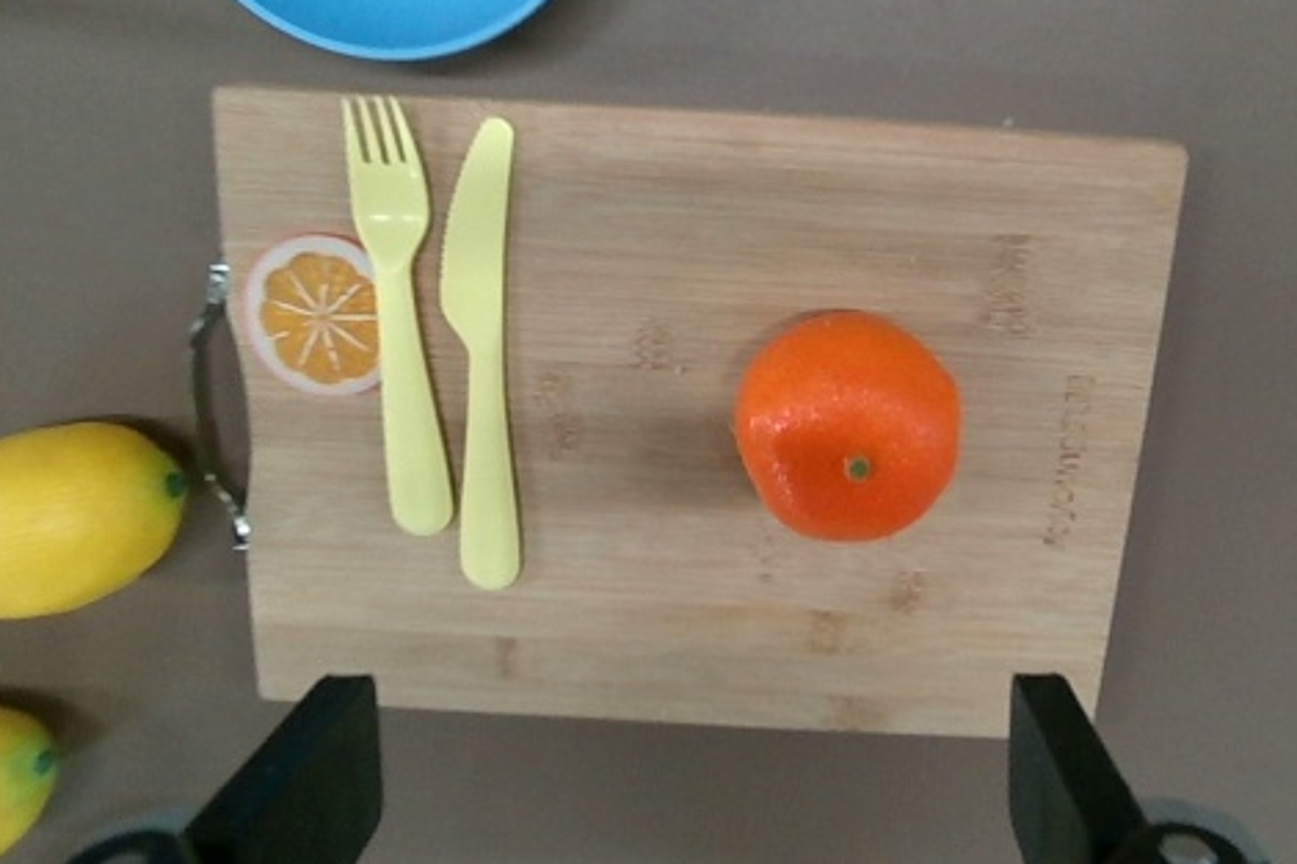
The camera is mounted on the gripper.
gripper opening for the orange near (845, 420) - 7 centimetres.
